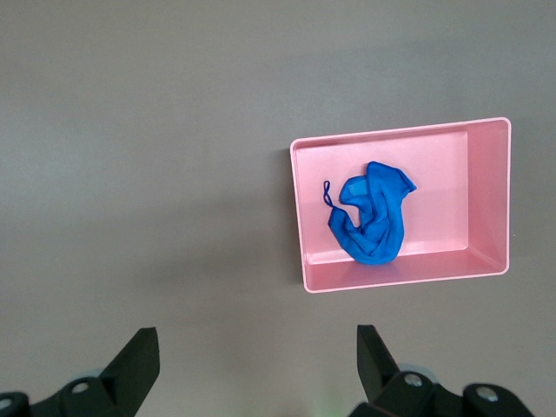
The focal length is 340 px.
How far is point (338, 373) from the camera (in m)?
0.671
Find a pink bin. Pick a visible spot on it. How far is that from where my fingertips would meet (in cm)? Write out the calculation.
Where the fingertips would meet: at (257, 332), depth ≈ 16.4 cm
Pink bin: at (486, 201), depth ≈ 55.3 cm
Ahead = object depth - fingertip depth = 55.3 - 16.4 = 38.9 cm
Right of the fingertips ≈ 35.4 cm
Down from the fingertips ≈ -7.4 cm
Total distance = √(ahead² + right² + down²) = √(38.9² + 35.4² + (-7.4)²) = 53.1 cm
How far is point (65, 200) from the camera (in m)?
0.615
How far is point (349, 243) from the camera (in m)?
0.595
